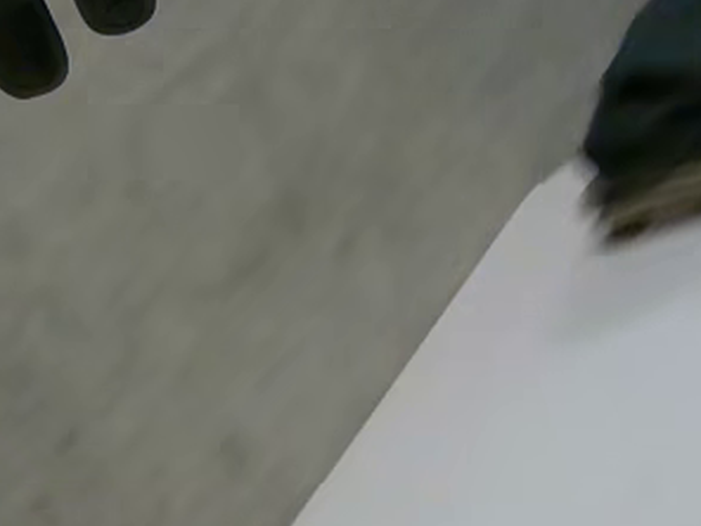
1. please estimate depth for point (306, 43)
A rough figure will do.
0.83 m
2. please estimate depth for point (159, 396)
A rough figure will do.
0.67 m
3. please estimate depth for point (505, 368)
A rough figure will do.
0.63 m
4. please estimate depth for point (121, 117)
A rough figure will do.
0.71 m
5. please estimate depth for point (287, 508)
A rough figure will do.
0.70 m
6. please estimate depth for point (335, 214)
A rough figure will do.
0.80 m
